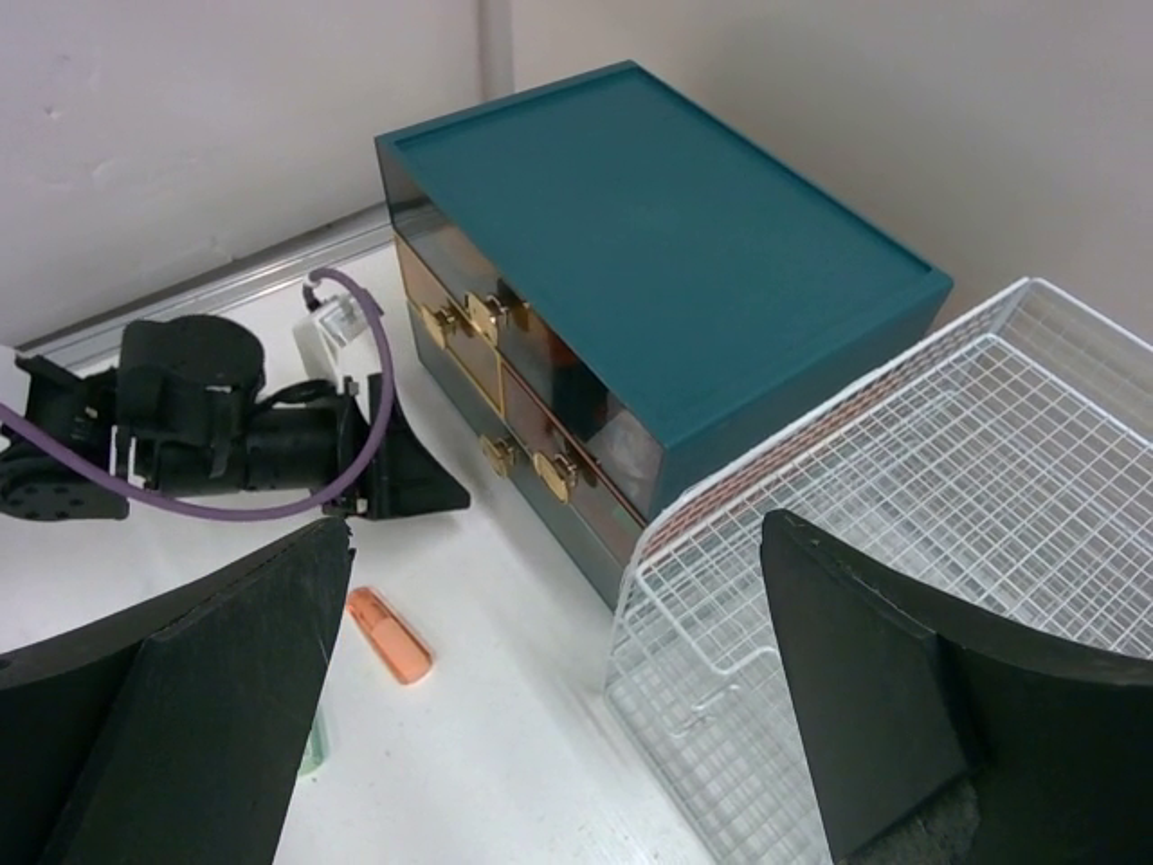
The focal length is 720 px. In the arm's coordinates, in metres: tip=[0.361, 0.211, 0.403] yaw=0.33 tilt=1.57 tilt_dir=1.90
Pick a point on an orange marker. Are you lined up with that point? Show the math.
Orange marker: pixel (390, 635)
Going straight down, the gripper lands at: (530, 862)
Gap right in the picture ≈ -0.106 m
Gap up in the picture ≈ 0.139 m
Picture right, in the arm's axes = (cos(yaw), sin(yaw)) = (cos(0.33), sin(0.33)) = (0.946, 0.324)
Picture up, in the arm's axes = (-sin(yaw), cos(yaw)) = (-0.324, 0.946)
Move = gap right × picture right + gap up × picture up = -0.106 × (0.946, 0.324) + 0.139 × (-0.324, 0.946) = (-0.145, 0.097) m
New position = tip + move = (0.361, 0.211) + (-0.145, 0.097) = (0.216, 0.308) m
Length of the move = √((-0.145)² + 0.097²) = 0.174 m
Lined up (within 0.02 m)? 0.174 ≥ 0.02, so no
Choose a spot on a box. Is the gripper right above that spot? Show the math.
Box: pixel (667, 253)
Going straight down, the gripper lands at: (530, 862)
Gap right in the picture ≈ 0.070 m
Gap up in the picture ≈ 0.287 m
Picture right, in the arm's axes = (cos(yaw), sin(yaw)) = (cos(0.33), sin(0.33)) = (0.946, 0.324)
Picture up, in the arm's axes = (-sin(yaw), cos(yaw)) = (-0.324, 0.946)
Move = gap right × picture right + gap up × picture up = 0.070 × (0.946, 0.324) + 0.287 × (-0.324, 0.946) = (-0.027, 0.294) m
New position = tip + move = (0.361, 0.211) + (-0.027, 0.294) = (0.334, 0.505) m
Length of the move = √((-0.027)² + 0.294²) = 0.295 m
Lined up (within 0.02 m)? 0.295 ≥ 0.02, so no
